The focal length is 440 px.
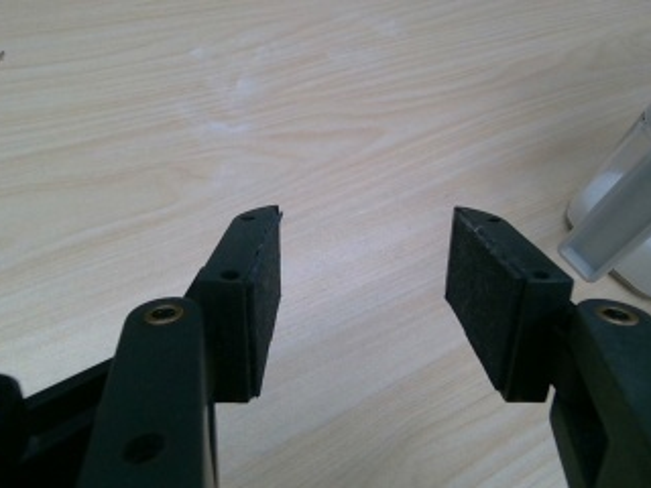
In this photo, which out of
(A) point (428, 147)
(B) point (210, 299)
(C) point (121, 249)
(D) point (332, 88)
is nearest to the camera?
(B) point (210, 299)

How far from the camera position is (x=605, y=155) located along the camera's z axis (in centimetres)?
27.8

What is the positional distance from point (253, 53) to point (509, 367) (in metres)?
0.279

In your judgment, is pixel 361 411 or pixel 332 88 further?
pixel 332 88

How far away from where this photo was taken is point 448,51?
13.00 inches

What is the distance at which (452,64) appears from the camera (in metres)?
0.322

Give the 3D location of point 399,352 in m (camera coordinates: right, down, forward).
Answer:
(0.031, 0.046, 0.185)

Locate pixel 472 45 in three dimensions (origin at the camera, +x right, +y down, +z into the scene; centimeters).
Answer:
(11.6, -15.5, 34.1)

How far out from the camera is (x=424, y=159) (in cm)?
25.7

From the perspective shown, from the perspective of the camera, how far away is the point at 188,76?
28.0cm

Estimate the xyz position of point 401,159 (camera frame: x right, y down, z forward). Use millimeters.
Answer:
(44, -49, 255)

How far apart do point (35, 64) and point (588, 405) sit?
32.6 cm

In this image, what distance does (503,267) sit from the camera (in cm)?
8.5

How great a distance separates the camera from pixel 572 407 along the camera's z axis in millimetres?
72

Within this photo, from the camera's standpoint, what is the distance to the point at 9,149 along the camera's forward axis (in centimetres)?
22.9

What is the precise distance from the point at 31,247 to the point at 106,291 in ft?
0.141

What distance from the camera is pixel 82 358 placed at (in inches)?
6.75

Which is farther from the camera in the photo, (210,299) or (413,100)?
(413,100)

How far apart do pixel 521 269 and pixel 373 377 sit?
0.358ft

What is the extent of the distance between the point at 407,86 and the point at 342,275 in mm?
161

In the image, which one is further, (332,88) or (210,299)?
(332,88)

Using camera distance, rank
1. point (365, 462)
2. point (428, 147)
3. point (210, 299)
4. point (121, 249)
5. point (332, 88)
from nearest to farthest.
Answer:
1. point (210, 299)
2. point (365, 462)
3. point (121, 249)
4. point (428, 147)
5. point (332, 88)

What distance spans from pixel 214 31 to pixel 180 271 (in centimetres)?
19.9
